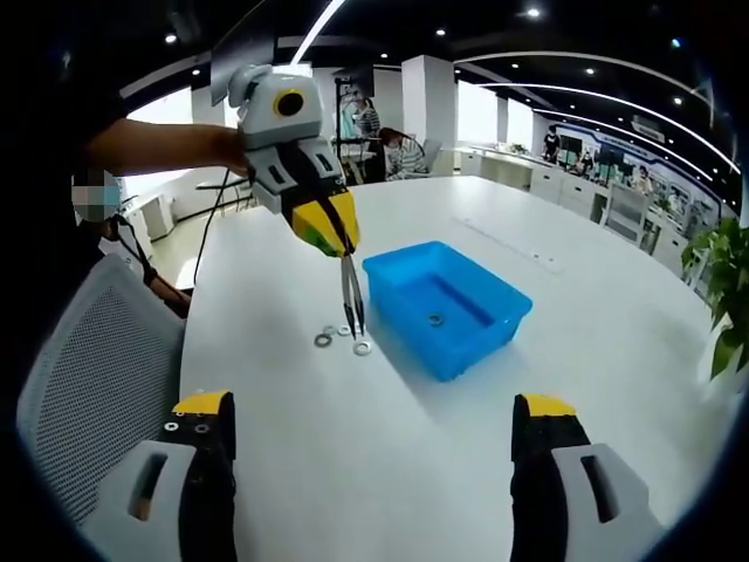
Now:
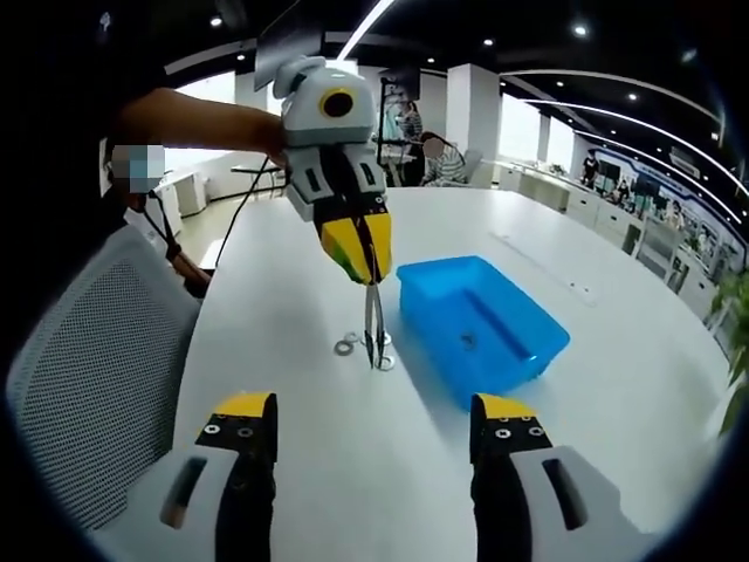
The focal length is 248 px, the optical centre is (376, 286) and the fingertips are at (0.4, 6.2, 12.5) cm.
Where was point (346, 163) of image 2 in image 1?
[303, 155]
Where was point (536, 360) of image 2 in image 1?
[501, 326]
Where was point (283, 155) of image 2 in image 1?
[245, 159]
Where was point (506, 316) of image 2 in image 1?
[470, 292]
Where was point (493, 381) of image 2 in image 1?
[462, 351]
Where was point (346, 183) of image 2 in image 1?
[307, 172]
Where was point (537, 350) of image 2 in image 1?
[501, 318]
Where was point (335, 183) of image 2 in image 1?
[296, 174]
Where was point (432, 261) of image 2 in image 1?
[396, 251]
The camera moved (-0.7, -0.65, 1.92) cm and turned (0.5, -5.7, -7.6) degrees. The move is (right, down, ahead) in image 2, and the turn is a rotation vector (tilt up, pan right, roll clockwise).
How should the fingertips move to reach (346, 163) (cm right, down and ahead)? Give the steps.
Match in image 1: (303, 155)
Lens distortion: too large to triangulate
Depth by eye: about 18.7 cm
Right of the camera: about -2.4 cm
Down from the camera: about -10.2 cm
From the fingertips = (right, down, depth) - fingertips = (-2.4, -10.2, 18.7) - (0.4, 6.2, 12.5) = (-2.8, -16.4, 6.2) cm
Is that point where the fingertips would close? no
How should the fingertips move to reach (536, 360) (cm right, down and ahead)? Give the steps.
Match in image 1: (501, 326)
Lens distortion: too large to triangulate
Depth by eye: about 16.2 cm
Right of the camera: about 12.9 cm
Down from the camera: about 5.9 cm
From the fingertips = (right, down, depth) - fingertips = (12.9, 5.9, 16.2) - (0.4, 6.2, 12.5) = (12.5, -0.3, 3.7) cm
Is that point where the fingertips would close? no
